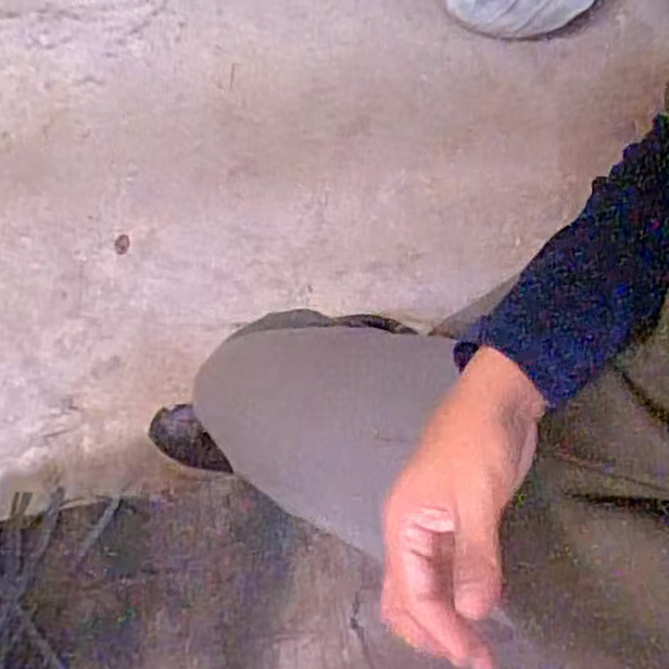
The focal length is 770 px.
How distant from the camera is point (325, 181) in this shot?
1356 millimetres

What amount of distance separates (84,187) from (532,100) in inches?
32.28

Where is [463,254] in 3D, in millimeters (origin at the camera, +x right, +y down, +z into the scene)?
(218, -135, 1283)

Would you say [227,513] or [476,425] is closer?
[476,425]

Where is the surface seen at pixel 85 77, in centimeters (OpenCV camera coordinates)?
(-45.7, -47.6, 146.5)

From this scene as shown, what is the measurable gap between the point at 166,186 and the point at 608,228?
3.490 ft

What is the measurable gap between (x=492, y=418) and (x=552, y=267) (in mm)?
116

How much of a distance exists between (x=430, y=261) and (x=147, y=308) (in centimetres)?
46.5

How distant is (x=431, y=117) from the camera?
141.5 centimetres

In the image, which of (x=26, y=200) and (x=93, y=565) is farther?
(x=26, y=200)

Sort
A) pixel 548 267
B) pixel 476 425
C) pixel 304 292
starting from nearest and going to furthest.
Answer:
pixel 476 425 < pixel 548 267 < pixel 304 292

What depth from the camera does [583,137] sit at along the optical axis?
134.7 centimetres

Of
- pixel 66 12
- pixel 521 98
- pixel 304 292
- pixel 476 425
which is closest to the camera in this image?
pixel 476 425

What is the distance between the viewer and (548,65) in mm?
1427

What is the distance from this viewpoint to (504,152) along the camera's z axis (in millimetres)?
1360

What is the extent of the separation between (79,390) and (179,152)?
0.448m

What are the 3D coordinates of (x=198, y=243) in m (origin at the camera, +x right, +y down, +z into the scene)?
(-0.222, -0.151, 1.302)

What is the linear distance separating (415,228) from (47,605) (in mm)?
892

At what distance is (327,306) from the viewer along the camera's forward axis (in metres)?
1.253

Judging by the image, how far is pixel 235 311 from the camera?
1.268 metres

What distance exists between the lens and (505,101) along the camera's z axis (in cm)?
141.2

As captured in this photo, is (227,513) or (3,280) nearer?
(227,513)

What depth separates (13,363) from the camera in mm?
1262
